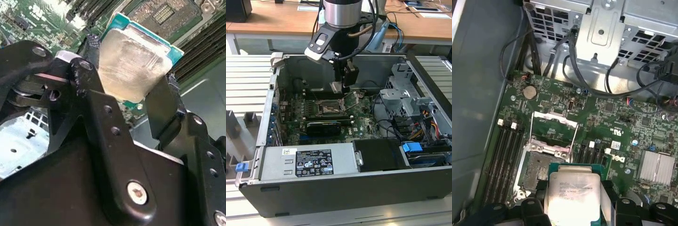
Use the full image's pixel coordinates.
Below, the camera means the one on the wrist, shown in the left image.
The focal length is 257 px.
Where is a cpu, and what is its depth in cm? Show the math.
Location: (131, 58)
Edge pixels: (100, 44), (158, 80)
Size in the image = √((158 − 100)² + (80 − 44)²) = 68 px
Physical size ≈ 4.0 cm
Depth = focal length × physical size ÷ size in the image = 257 × 4.0 ÷ 68 = 15.1 cm
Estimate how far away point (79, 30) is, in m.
0.271
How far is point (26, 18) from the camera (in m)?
0.264
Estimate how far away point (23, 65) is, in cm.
9.2
